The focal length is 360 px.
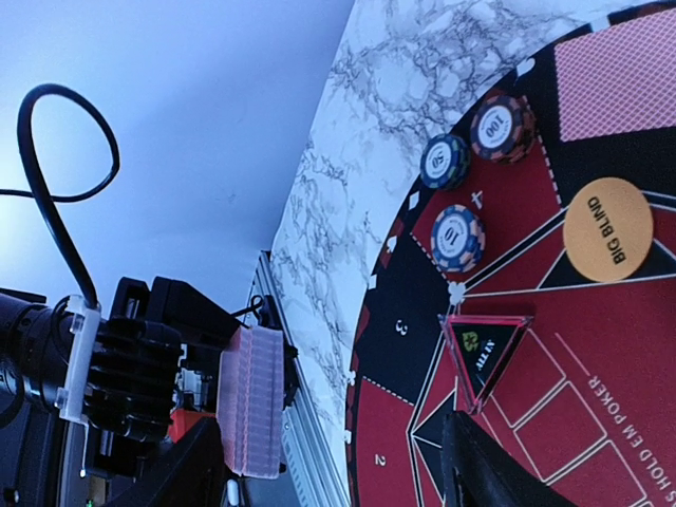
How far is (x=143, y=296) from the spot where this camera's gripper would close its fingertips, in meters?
0.126

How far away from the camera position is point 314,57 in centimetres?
51.5

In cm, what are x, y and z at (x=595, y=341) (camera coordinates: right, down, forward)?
(12.4, 4.2, 13.5)

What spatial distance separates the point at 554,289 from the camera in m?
0.162

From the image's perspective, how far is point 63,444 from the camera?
10.945ft

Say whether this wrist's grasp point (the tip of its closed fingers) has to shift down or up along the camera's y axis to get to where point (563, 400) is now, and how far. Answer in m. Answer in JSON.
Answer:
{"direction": "down", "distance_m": 0.022}

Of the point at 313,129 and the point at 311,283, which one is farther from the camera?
the point at 313,129

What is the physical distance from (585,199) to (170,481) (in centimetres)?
19.3

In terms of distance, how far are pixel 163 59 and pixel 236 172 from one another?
22.8 cm

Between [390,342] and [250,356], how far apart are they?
6.69 inches

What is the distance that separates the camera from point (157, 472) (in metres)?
0.063

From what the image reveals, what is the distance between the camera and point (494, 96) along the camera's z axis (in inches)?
8.25

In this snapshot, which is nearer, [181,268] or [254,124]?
[254,124]

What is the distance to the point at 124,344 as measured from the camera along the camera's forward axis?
0.090 metres

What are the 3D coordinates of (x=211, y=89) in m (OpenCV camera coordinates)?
(-0.180, -0.247, 0.502)

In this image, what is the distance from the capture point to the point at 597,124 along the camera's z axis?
14.3 cm

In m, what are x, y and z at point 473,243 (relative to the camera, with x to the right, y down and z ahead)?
(0.085, -0.004, 0.204)

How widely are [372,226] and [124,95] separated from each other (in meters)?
0.431

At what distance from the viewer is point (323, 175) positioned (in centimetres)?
46.6

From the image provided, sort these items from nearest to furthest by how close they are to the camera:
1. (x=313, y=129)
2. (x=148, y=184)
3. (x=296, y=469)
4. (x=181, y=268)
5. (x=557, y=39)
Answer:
(x=557, y=39)
(x=296, y=469)
(x=313, y=129)
(x=148, y=184)
(x=181, y=268)

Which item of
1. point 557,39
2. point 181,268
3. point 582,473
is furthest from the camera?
point 181,268

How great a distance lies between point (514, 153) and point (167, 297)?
7.88 inches

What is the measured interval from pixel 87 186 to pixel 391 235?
52.4cm

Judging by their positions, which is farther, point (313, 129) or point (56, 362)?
point (313, 129)

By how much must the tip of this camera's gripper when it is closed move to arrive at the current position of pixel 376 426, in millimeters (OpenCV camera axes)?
(39, 96, 189)

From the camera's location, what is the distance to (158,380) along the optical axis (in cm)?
8.7

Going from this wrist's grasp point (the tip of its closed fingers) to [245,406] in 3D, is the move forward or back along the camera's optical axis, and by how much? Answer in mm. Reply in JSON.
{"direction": "forward", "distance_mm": 40}
